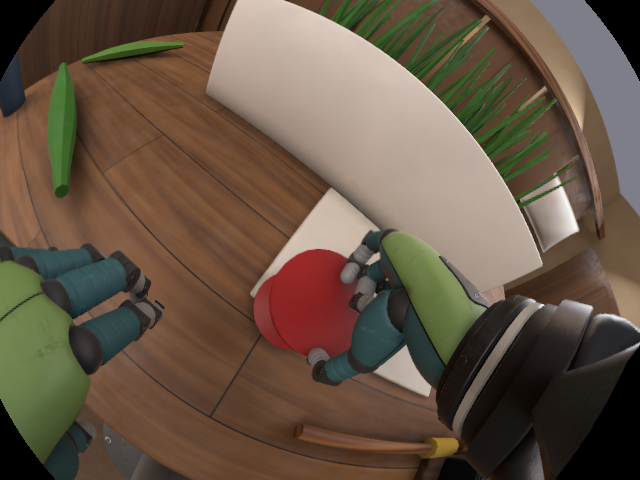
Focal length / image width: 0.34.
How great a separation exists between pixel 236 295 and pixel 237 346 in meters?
0.062

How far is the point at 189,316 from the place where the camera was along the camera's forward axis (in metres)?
0.200

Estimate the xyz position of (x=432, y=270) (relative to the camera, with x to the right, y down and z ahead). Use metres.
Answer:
(0.051, 0.014, 0.087)

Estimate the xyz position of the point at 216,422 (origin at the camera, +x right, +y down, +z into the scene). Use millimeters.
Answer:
(-113, 199, 155)

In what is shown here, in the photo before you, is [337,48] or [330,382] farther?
[337,48]

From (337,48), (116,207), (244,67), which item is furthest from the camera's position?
(244,67)

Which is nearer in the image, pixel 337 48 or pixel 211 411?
pixel 211 411

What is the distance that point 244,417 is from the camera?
0.174 meters

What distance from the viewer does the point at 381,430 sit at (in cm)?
23.4

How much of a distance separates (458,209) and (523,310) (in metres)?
0.347

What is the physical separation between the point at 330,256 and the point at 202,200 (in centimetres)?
20.2

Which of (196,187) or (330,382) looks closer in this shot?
(330,382)

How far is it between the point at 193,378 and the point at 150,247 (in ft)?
0.526

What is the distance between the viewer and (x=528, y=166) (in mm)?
279

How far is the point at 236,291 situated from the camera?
0.796ft

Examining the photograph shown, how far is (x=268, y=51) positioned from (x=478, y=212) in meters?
0.467

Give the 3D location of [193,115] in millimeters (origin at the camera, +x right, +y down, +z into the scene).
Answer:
(-251, -247, 325)

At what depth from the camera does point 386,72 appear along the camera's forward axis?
0.768 ft

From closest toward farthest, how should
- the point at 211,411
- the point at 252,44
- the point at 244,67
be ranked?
the point at 211,411
the point at 252,44
the point at 244,67

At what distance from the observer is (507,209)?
10.88 inches

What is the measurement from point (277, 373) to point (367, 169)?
1.129 feet

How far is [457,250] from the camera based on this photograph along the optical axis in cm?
38.3

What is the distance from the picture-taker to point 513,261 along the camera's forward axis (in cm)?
32.7
